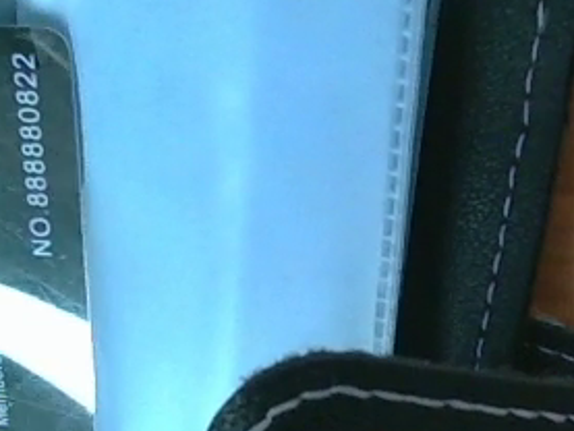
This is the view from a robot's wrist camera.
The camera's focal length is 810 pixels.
Input: Estimate how far from the lens the spot at (197, 92) is. In centimetres, please. Just the number.
Output: 9.2
Input: Work out how far the spot at (69, 27) is from the camera's viewpoint. In centimetres, please. Just the number.
Output: 10.4
Input: What distance separates the spot at (411, 69) from the camera, in centimetres? Just the number.
Output: 7.7
Input: What is the depth value of the spot at (467, 90), in centimetres? Just the number.
Output: 7.8
Input: How far back from the lens is the spot at (216, 342), in centimetres? Just the number.
Output: 9.5
Input: How far is the spot at (15, 415) from me, looking through this camera, in centimetres? Just the number.
Output: 11.9
Input: Give the 3D distance separating the spot at (15, 415) and the spot at (197, 92). In centimetres, please. Just the number.
Output: 5.8
Input: how far away is the spot at (13, 154) from the camera in this shot
In centimetres, please. Just the number.
Output: 10.9
